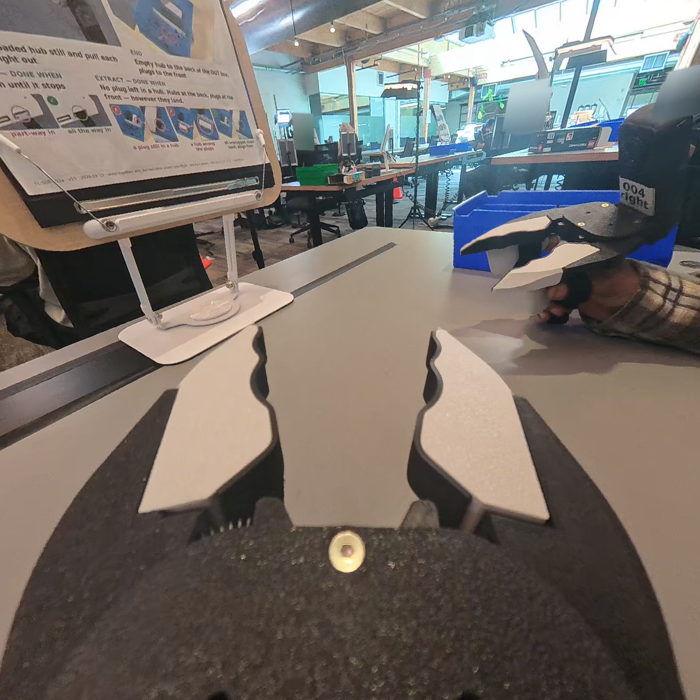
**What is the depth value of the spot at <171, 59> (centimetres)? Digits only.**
31.9

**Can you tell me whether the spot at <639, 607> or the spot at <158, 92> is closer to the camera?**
spot at <639, 607>

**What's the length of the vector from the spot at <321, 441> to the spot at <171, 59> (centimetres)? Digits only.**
43.3

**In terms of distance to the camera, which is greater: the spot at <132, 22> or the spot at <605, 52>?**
spot at <605, 52>

